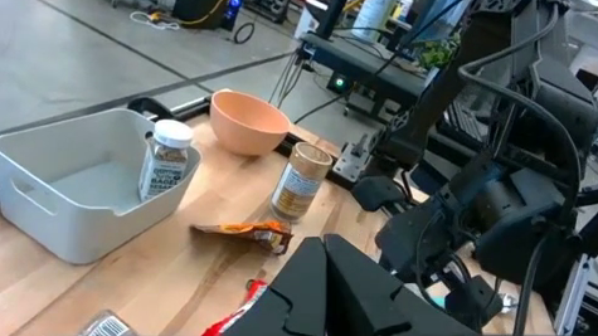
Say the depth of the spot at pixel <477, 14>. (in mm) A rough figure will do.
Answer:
526
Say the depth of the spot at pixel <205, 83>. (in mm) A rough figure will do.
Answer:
3374
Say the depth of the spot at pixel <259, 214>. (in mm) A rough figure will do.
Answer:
603
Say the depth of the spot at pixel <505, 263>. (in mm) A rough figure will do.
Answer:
318
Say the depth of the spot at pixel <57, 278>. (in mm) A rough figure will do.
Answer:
374
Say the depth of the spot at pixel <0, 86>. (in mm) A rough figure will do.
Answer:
2178
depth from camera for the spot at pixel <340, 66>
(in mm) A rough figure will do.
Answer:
1216
